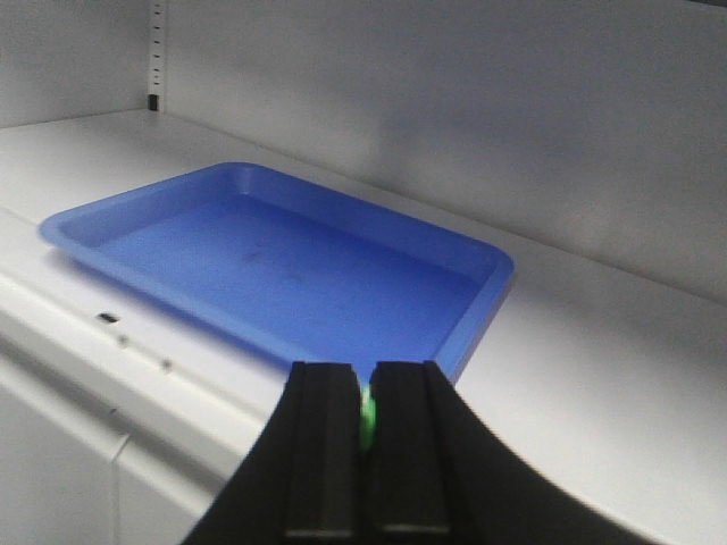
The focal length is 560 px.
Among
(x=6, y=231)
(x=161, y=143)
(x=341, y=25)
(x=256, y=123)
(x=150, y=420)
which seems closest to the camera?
(x=150, y=420)

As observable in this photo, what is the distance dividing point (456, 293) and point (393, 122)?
279 millimetres

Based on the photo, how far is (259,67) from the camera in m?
0.744

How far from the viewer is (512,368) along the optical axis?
409 mm

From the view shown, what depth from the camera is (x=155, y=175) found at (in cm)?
62.5

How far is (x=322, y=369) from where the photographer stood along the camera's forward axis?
0.103 metres

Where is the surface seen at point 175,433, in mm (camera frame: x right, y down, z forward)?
(-111, 104, 329)

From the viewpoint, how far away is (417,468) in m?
0.080

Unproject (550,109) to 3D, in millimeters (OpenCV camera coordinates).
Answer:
(196, -156, 594)

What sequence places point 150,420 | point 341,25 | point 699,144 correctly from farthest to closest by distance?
point 341,25, point 699,144, point 150,420

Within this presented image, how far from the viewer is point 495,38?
59.6 centimetres

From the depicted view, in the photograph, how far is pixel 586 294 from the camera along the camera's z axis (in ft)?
1.760

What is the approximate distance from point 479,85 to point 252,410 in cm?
44.7

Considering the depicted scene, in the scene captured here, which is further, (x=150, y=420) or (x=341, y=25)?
(x=341, y=25)

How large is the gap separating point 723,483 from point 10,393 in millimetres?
481

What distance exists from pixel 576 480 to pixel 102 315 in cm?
31.9

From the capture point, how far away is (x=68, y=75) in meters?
0.721

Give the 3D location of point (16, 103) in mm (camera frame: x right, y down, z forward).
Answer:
(-420, -184, 674)

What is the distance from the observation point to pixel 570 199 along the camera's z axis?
2.013 ft

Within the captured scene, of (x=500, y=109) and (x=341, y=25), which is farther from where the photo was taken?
(x=341, y=25)

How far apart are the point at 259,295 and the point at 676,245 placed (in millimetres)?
430

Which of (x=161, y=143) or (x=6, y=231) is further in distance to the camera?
(x=161, y=143)

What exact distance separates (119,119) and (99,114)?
3.3 centimetres
